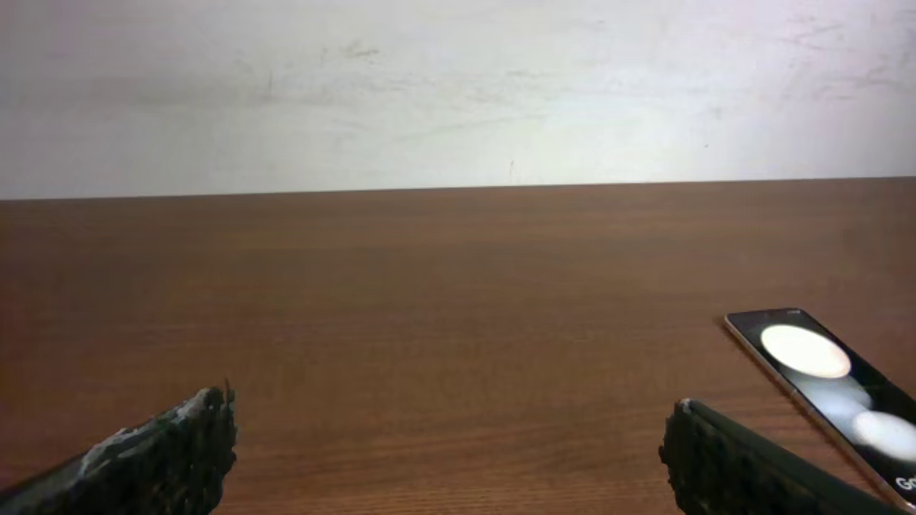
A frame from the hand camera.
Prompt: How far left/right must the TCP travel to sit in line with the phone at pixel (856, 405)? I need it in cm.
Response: Right by 26.3 centimetres

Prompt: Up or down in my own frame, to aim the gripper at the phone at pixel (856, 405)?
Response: Down

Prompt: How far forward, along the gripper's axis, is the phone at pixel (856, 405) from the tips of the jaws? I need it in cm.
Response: Around 15.9 centimetres

